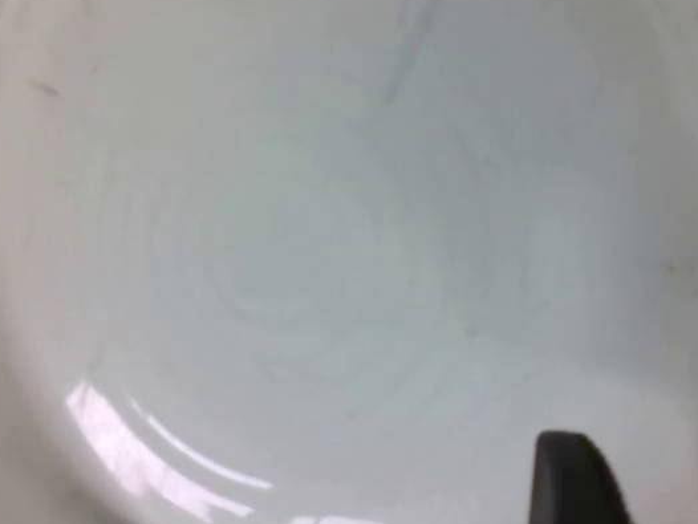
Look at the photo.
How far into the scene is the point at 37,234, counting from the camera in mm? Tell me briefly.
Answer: Looks like 207 mm.
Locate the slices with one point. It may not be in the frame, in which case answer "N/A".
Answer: N/A
